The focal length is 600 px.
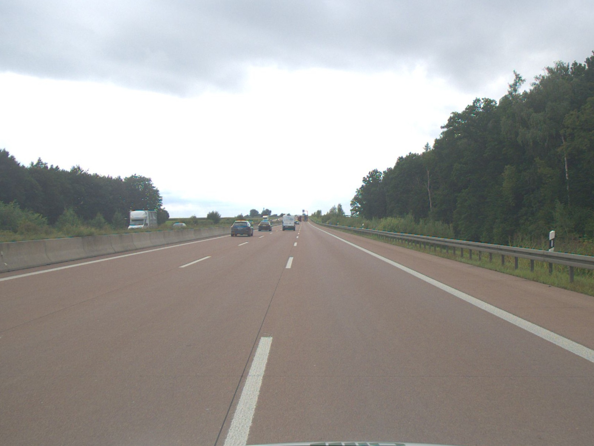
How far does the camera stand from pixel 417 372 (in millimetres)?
6079

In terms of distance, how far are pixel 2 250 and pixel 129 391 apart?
1426 centimetres

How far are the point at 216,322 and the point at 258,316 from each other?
975 mm

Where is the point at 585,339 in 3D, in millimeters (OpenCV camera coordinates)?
(3845, 1475, 7834)

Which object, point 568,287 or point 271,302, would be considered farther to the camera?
point 568,287

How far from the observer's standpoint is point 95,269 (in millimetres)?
19048

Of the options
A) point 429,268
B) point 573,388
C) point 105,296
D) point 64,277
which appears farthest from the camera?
point 429,268

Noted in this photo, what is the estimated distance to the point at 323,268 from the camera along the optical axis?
1962 centimetres

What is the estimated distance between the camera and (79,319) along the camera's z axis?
9425 mm

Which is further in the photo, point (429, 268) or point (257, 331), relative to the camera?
point (429, 268)

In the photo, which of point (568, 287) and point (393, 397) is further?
point (568, 287)

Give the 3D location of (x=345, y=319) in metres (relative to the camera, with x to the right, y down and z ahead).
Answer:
(0.76, 1.44, 9.44)

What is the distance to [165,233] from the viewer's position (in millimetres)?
38601

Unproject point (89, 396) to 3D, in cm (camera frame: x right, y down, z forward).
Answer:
(-182, 145, 539)

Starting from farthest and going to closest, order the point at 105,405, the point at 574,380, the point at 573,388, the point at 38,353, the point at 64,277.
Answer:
the point at 64,277 > the point at 38,353 > the point at 574,380 > the point at 573,388 > the point at 105,405

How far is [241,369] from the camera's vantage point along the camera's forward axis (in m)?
6.24

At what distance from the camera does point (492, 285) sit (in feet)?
47.1

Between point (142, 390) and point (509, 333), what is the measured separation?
5150 millimetres

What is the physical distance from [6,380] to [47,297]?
21.6 feet

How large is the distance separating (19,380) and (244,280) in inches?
390

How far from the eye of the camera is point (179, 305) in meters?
10.9

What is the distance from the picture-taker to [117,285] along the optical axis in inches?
559

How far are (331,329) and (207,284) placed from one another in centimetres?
651
